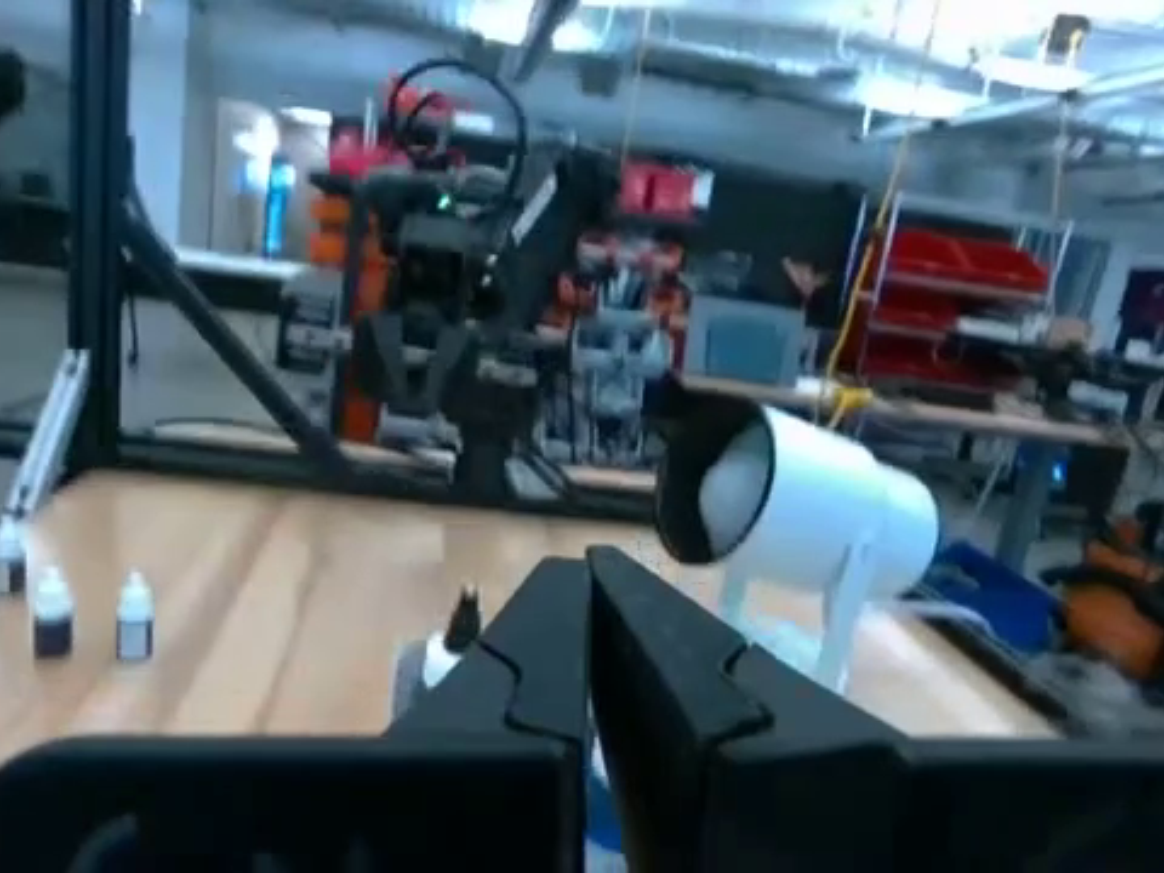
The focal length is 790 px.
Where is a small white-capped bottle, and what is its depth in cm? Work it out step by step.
Position in the image: (134, 605)
Endpoints: (135, 573), (135, 660)
Apparent size = 660 - 573 = 87 px
Physical size ≈ 4.9 cm
Depth = focal length · physical size / apparent size = 790 · 4.9 / 87 = 44.5 cm
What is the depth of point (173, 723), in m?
0.392
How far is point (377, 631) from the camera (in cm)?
51.0
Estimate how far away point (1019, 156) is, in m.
4.245
